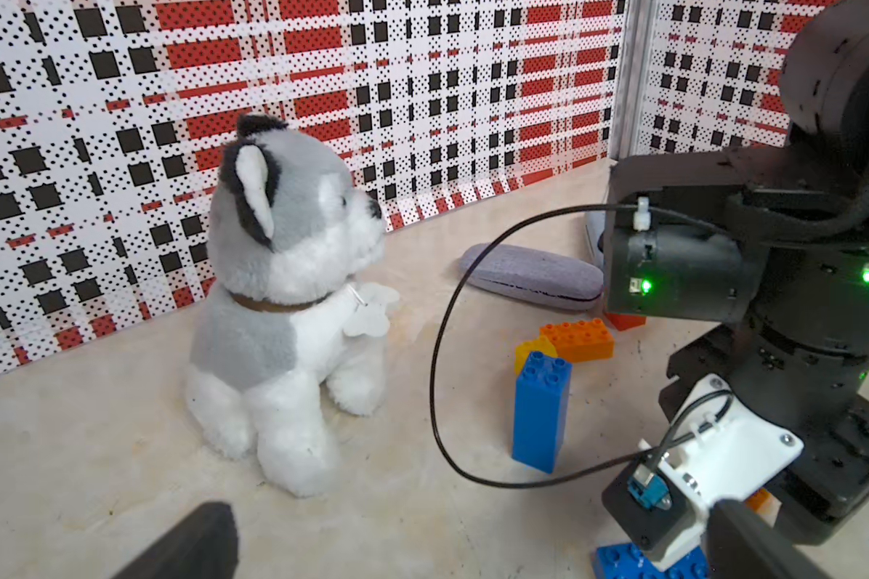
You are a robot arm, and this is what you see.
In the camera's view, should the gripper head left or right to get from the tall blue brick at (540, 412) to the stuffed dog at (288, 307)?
Left
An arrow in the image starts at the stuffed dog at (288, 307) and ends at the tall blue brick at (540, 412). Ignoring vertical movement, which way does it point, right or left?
Right
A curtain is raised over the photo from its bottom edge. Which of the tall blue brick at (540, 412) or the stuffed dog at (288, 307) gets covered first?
The tall blue brick
